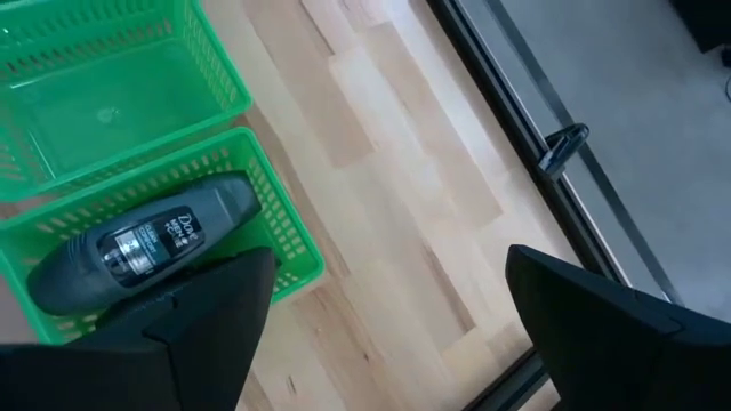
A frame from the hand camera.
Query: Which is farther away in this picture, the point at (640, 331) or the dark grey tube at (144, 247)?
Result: the dark grey tube at (144, 247)
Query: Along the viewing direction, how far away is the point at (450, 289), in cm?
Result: approximately 32.8 cm
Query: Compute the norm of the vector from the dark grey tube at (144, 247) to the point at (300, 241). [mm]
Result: approximately 92 mm
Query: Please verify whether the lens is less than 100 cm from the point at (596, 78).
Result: no
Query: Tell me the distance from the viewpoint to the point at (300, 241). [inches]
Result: approximately 9.9 in
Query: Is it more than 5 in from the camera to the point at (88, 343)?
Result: no
